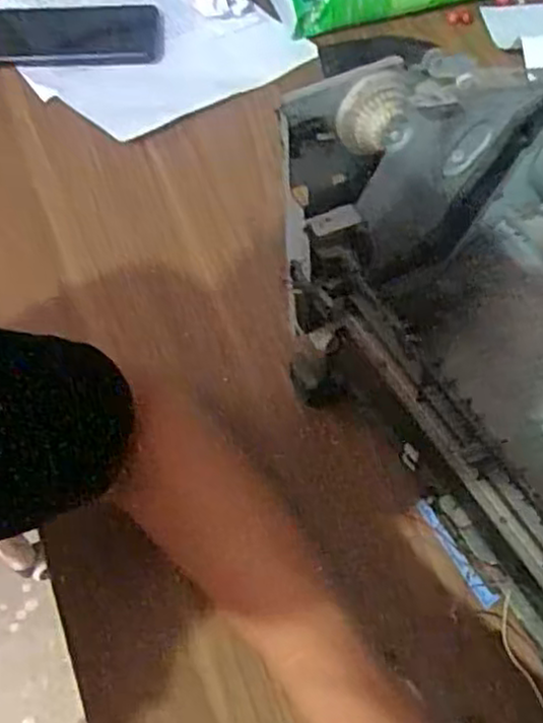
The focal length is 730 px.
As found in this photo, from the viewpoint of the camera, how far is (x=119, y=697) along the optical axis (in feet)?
1.26

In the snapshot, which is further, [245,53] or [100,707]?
[245,53]

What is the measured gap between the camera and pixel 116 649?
1.303 feet

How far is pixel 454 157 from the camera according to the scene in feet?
1.21

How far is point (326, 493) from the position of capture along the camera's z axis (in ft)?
1.48

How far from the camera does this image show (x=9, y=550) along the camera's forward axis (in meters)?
1.10

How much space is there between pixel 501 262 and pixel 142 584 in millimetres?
273

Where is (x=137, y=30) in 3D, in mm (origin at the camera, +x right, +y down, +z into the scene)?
(-109, -280, 686)

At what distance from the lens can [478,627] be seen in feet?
1.26

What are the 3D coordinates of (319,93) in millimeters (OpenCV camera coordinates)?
(23, -116, 336)

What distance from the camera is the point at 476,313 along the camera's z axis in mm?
423

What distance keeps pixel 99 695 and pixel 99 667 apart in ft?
0.05

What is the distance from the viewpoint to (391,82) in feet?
1.10

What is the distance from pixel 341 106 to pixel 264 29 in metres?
0.39

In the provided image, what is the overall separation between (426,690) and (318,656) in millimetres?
132

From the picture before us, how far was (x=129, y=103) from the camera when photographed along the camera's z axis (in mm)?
630

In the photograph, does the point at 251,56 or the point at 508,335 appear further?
the point at 251,56

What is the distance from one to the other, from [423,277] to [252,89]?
295 millimetres

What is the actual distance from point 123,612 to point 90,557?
3.6 centimetres

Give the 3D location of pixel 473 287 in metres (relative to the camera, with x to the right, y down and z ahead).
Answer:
(0.121, -0.042, 0.427)

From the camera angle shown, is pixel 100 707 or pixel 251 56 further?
pixel 251 56
